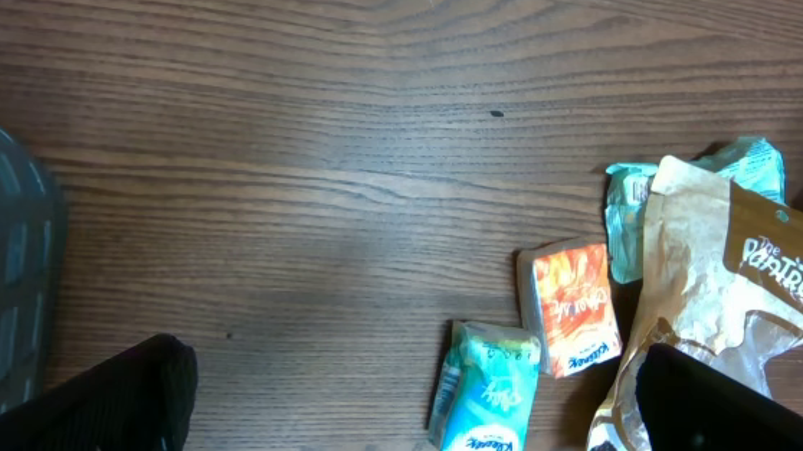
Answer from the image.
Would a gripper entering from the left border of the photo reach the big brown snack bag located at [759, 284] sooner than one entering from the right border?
no
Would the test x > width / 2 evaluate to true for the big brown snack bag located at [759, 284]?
yes
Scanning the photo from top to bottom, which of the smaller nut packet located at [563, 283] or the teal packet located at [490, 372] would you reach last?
the teal packet
